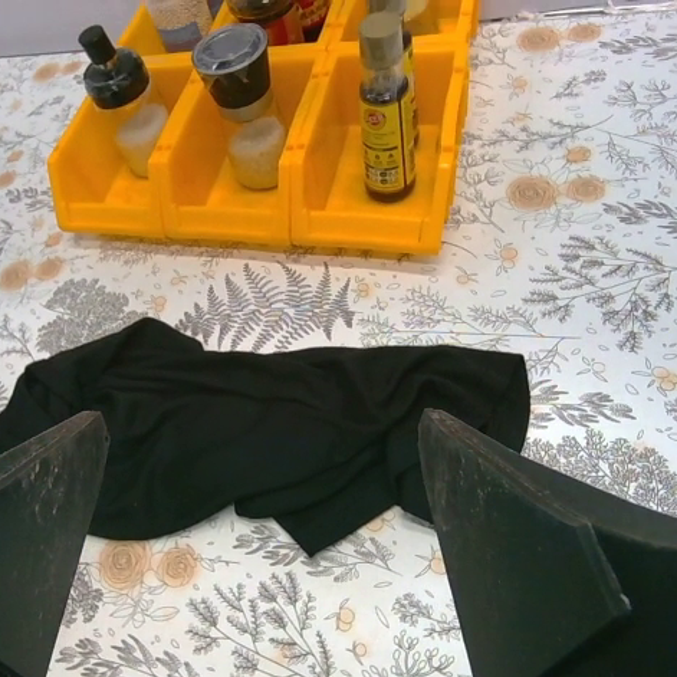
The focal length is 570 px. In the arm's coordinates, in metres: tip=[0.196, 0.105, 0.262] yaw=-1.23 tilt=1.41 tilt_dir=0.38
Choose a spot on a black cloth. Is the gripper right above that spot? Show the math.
Black cloth: pixel (299, 437)
Spot straight below the gripper: (367, 574)
Error right in the image ≈ -0.037 m
Error up in the image ≈ 0.087 m
Image right, in the arm's axes = (cos(yaw), sin(yaw)) = (cos(-1.23), sin(-1.23)) = (0.334, -0.942)
Image up, in the arm's axes = (-sin(yaw), cos(yaw)) = (0.942, 0.334)
Move = error right * image right + error up * image up = -0.037 * (0.334, -0.942) + 0.087 * (0.942, 0.334) = (0.070, 0.064) m
New position = tip + move = (0.196, 0.105) + (0.070, 0.064) = (0.266, 0.169) m
Length of the move = sqrt(0.070^2 + 0.064^2) = 0.095 m
Lined up (within 0.02 m)? 0.095 >= 0.02, so no
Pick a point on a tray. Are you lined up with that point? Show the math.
Tray: pixel (190, 197)
Spot straight below the gripper: (367, 574)
Error right in the image ≈ -0.130 m
Error up in the image ≈ 0.330 m
Image right, in the arm's axes = (cos(yaw), sin(yaw)) = (cos(-1.23), sin(-1.23)) = (0.334, -0.942)
Image up, in the arm's axes = (-sin(yaw), cos(yaw)) = (0.942, 0.334)
Move = error right * image right + error up * image up = -0.130 * (0.334, -0.942) + 0.330 * (0.942, 0.334) = (0.267, 0.233) m
New position = tip + move = (0.196, 0.105) + (0.267, 0.233) = (0.463, 0.338) m
Length of the move = sqrt(0.267^2 + 0.233^2) = 0.354 m
Lined up (within 0.02 m)? 0.354 >= 0.02, so no
